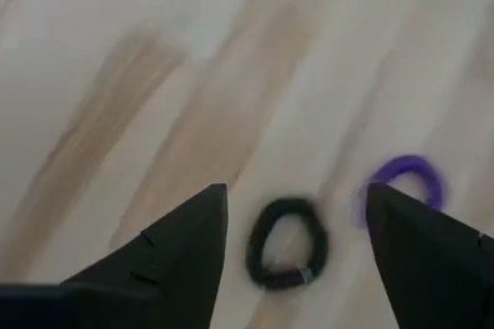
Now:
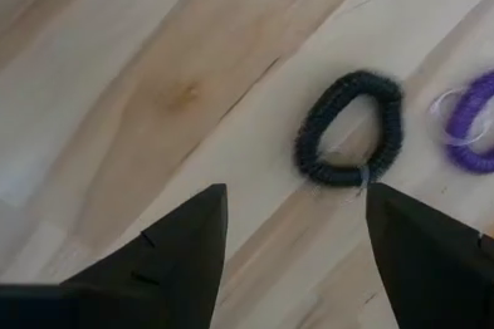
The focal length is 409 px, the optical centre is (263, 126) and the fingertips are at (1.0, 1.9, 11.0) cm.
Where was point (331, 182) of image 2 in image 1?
[282, 286]
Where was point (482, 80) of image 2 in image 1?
[380, 172]
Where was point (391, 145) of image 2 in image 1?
[321, 246]
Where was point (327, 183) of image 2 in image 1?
[280, 287]
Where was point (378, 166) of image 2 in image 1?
[317, 265]
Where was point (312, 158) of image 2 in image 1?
[262, 271]
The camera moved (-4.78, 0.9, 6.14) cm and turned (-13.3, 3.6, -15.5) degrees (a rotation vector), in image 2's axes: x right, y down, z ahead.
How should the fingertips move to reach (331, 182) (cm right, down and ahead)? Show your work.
Same point in image 1: (282, 286)
Lens distortion: small
With the camera's turn undone = (282, 286) rotated by (13.3, -3.6, 15.5) degrees = (228, 181)
Shift in x = 228 - 331 = -103 px
Pixels from centre = 228 - 263 = -35 px
Depth = (focal length · move right - pixels from centre · move ahead) / shift = (409 · (-4.78) - (-35) · 6.14) / (-103) = (-1955.02 - (-214.9)) / (-103) = -1740.12 / (-103) = 16.9 cm
Right of the camera = (x - centre x) · depth / focal length = (331 - 263) · 16.9 / 409 = 2.8 cm
Down from the camera = (y - centre y) · depth / focal length = (182 - 126) · 16.9 / 409 = 2.3 cm
From the fingertips = (right, down, depth) - fingertips = (2.8, 2.3, 16.9) - (1.0, 1.9, 11.0) = (1.8, 0.4, 5.9) cm
Would closing now pinch that exact spot? no
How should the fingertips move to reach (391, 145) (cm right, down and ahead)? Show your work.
Same point in image 1: (321, 246)
Lens distortion: small
With the camera's turn undone = (321, 246) rotated by (13.3, -3.6, 15.5) degrees = (273, 156)
Shift in x = 273 - 391 = -118 px
Pixels from centre = 273 - 263 = 10 px
Depth = (focal length · move right - pixels from centre · move ahead) / shift = (409 · (-4.78) - 10 · 6.14) / (-118) = (-1955.02 - 61.4) / (-118) = -2016.42 / (-118) = 17.1 cm
Right of the camera = (x - centre x) · depth / focal length = (391 - 263) · 17.1 / 409 = 5.4 cm
Down from the camera = (y - centre y) · depth / focal length = (145 - 126) · 17.1 / 409 = 0.8 cm
From the fingertips = (right, down, depth) - fingertips = (5.4, 0.8, 17.1) - (1.0, 1.9, 11.0) = (4.4, -1.1, 6.1) cm
Would closing now pinch that exact spot? no
